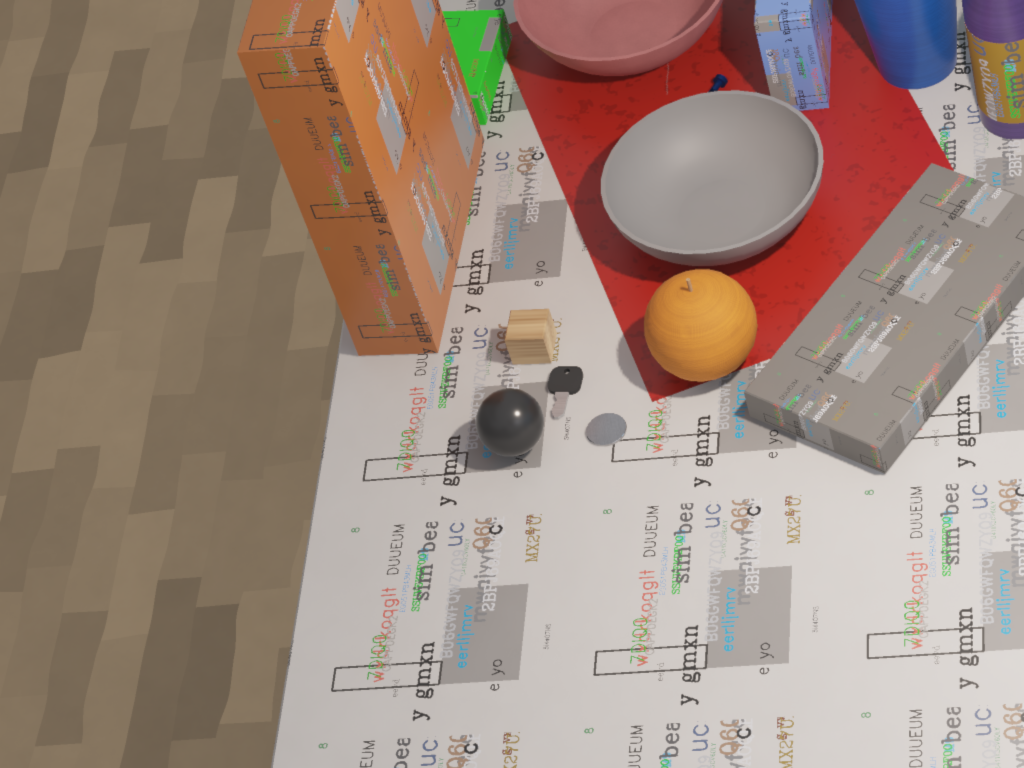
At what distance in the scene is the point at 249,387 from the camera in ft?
10.705

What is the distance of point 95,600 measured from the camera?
10.229ft

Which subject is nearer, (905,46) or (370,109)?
(370,109)

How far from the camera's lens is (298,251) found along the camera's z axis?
338.0 cm

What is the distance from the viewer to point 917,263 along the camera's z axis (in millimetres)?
1922

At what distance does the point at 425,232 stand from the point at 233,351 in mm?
1346

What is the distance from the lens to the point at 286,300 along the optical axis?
3335 millimetres

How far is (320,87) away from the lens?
1.825m

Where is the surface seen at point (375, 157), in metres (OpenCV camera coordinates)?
(-0.083, -0.139, 1.885)

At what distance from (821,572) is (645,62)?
43.1cm

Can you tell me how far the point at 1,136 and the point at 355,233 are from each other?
70.15 inches

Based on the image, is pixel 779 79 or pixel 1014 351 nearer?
pixel 1014 351

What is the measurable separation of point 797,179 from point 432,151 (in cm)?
23.9

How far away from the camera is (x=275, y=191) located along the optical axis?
3.451 meters

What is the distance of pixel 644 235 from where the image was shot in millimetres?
2007

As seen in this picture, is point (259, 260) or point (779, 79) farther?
point (259, 260)

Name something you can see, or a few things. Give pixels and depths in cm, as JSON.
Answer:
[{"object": "bowl", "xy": [713, 177], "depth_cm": 204.1}, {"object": "box", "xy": [899, 321], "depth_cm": 189.5}]

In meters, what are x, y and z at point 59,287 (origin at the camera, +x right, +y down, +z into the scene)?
(-0.504, -0.107, 3.429)
